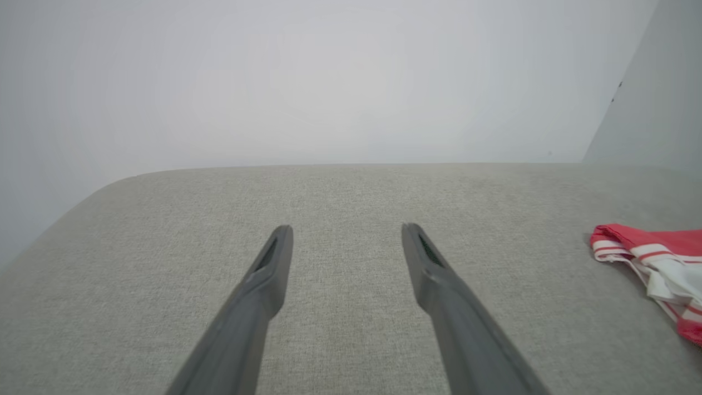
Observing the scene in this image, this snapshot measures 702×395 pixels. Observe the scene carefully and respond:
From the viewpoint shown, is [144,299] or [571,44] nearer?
[144,299]

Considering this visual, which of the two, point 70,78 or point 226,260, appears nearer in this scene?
point 226,260

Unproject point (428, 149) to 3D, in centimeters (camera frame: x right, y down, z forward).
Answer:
(18.2, -11.5, 64.2)

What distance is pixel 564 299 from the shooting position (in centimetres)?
22.6

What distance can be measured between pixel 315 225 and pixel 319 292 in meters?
0.09

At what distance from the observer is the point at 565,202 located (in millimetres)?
348

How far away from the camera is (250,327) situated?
67 millimetres

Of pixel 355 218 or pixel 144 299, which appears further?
pixel 355 218

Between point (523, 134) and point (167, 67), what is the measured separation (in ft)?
2.55

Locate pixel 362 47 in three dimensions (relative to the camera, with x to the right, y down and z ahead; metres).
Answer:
(0.023, -0.287, 0.509)

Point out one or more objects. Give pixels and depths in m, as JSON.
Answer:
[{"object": "pale wall", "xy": [327, 82], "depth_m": 0.537}]

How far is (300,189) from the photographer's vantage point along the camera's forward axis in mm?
373

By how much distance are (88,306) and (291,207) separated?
204mm

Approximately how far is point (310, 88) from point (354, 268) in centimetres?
41.2

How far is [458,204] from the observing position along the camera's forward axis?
338mm

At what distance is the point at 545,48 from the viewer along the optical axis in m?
0.55

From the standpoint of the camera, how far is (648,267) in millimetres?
236

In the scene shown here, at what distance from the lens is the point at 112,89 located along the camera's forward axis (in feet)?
1.62
